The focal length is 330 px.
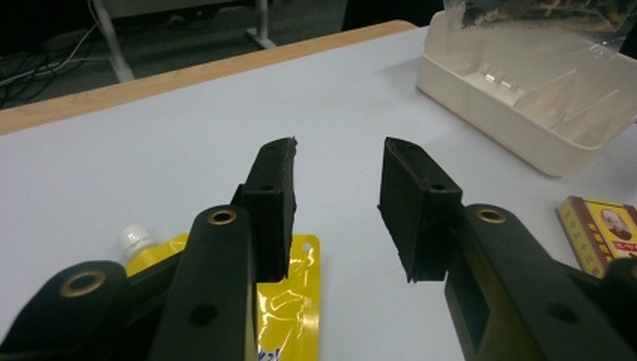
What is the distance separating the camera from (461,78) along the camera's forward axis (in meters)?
0.376

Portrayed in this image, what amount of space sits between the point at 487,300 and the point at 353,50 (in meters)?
0.501

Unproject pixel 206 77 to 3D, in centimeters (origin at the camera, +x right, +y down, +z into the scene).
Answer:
(-14.8, -13.7, 43.1)

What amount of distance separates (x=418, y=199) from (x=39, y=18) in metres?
2.179

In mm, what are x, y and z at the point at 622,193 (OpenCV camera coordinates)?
(327, 13, 349)

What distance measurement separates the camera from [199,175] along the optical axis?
300mm

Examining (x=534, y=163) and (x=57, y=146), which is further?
(x=534, y=163)

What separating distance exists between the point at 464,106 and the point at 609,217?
0.179 m

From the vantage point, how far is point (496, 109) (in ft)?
1.167

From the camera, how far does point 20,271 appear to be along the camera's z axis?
0.223 m

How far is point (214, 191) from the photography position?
0.949ft

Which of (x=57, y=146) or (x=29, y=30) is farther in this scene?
(x=29, y=30)

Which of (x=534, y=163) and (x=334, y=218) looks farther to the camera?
(x=534, y=163)

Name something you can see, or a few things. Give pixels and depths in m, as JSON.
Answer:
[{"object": "pouch", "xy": [289, 300], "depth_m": 0.221}]

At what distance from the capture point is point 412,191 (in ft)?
0.280

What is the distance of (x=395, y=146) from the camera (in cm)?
10.1

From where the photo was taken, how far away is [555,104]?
0.417 meters

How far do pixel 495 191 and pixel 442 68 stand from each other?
160mm
